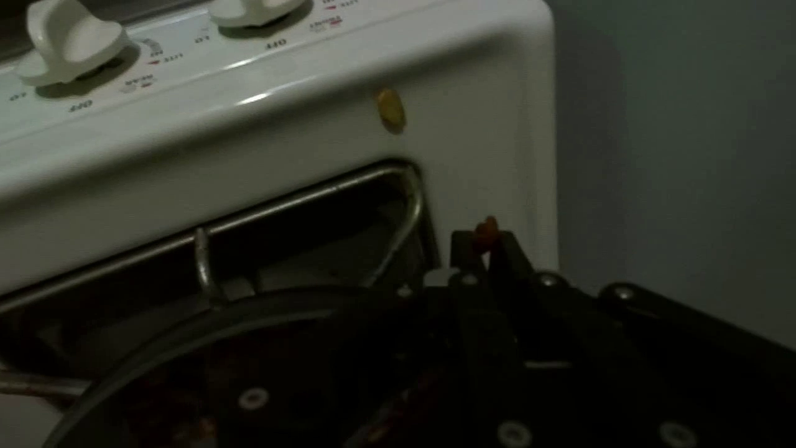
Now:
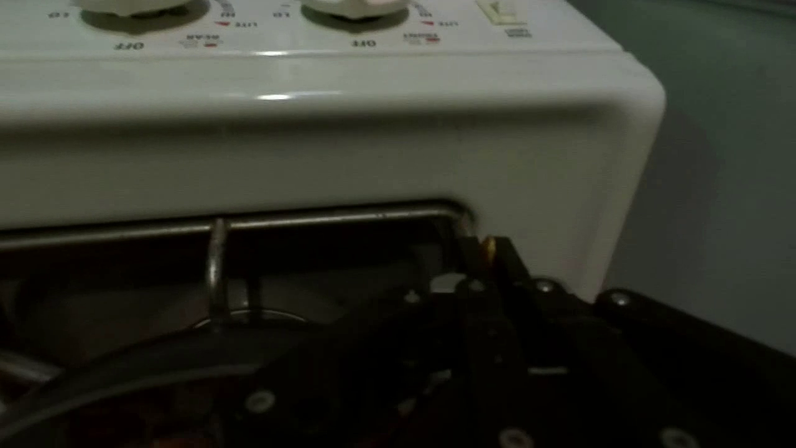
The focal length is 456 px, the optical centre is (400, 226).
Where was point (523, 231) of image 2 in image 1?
[467, 167]
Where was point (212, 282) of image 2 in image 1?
[205, 280]
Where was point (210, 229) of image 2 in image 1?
[194, 239]
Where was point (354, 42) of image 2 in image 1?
[268, 45]
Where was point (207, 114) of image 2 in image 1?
[157, 144]
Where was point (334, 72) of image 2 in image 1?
[255, 77]
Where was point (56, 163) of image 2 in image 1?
[51, 219]
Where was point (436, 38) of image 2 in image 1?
[339, 20]
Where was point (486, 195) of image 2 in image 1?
[421, 145]
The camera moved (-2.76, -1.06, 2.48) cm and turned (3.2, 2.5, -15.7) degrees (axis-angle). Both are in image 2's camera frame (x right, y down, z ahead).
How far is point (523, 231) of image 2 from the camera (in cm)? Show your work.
In image 1: (467, 167)
Lens distortion: small
With the camera's turn undone = (467, 167) rotated by (-3.2, -2.5, 15.7) degrees = (457, 210)
Shift in x = 457 - 523 = -66 px
Pixels from centre = 457 - 400 = 57 px
Depth = (focal length × move right - pixels from centre × move ahead) / shift = (456 × (-2.76) - 57 × 2.48) / (-66) = (-1258.56 - 141.36) / (-66) = -1399.92 / (-66) = 21.2 cm
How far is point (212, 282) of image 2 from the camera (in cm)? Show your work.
In image 1: (205, 280)
Lens distortion: small
With the camera's turn undone = (205, 280) rotated by (-3.2, -2.5, 15.7) degrees = (169, 248)
Shift in x = 169 - 212 = -43 px
Pixels from centre = 169 - 400 = -231 px
Depth = (focal length × move right - pixels from centre × move ahead) / shift = (456 × (-2.76) - (-231) × 2.48) / (-43) = (-1258.56 - (-572.88)) / (-43) = -685.68 / (-43) = 15.9 cm
